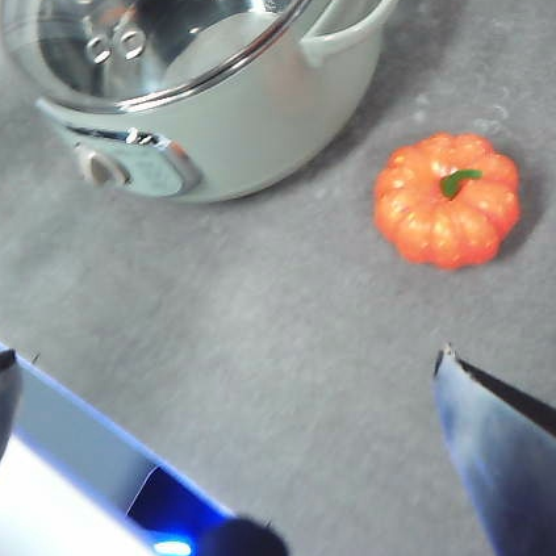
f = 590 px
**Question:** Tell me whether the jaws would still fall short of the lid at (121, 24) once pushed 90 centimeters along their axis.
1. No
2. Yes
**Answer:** 1.

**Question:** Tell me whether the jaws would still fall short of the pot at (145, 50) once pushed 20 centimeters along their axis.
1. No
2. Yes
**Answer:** 2.

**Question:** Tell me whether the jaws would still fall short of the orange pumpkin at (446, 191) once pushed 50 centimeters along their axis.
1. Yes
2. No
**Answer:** 2.

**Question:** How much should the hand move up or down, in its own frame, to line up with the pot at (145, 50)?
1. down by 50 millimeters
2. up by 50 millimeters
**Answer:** 2.

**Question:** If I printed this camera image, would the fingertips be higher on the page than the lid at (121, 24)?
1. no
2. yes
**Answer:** 1.

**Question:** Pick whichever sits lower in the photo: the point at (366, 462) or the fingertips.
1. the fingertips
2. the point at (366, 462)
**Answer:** 2.

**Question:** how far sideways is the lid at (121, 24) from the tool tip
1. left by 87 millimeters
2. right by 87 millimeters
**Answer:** 1.

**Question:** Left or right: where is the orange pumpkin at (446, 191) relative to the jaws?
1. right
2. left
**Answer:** 1.

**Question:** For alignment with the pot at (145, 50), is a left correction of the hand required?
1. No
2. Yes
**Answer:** 2.

